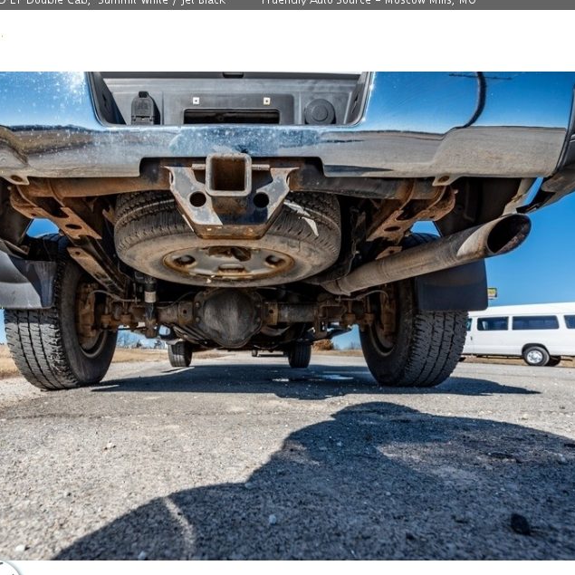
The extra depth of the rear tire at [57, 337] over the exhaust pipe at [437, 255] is 0.54 m.
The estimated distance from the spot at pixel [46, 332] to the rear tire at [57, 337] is 0.05 m.
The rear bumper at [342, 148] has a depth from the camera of 1.08 m.
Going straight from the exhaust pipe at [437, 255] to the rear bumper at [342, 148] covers 0.53 m.
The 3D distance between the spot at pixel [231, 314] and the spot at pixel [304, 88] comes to 1.11 m.
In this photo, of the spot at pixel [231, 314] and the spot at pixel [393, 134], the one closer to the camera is the spot at pixel [393, 134].
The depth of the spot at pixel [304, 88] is 1.23 m.
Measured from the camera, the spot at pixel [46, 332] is 1.90 m away.
